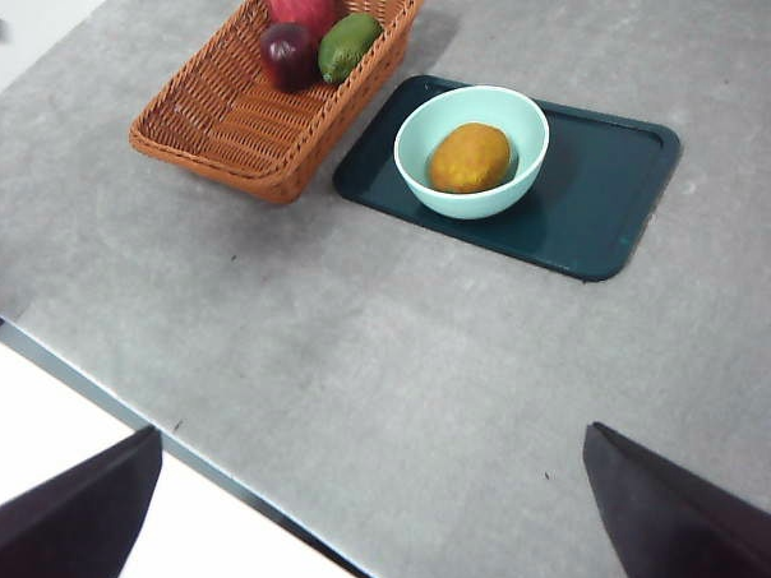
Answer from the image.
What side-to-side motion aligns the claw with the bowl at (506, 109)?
11.0 cm right
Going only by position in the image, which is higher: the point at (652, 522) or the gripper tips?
the gripper tips
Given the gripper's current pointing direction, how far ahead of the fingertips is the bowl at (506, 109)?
~39.7 cm
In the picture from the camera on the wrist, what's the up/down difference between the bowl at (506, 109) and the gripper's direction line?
5.0 cm up
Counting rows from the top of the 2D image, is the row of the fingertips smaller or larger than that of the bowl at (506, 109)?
larger
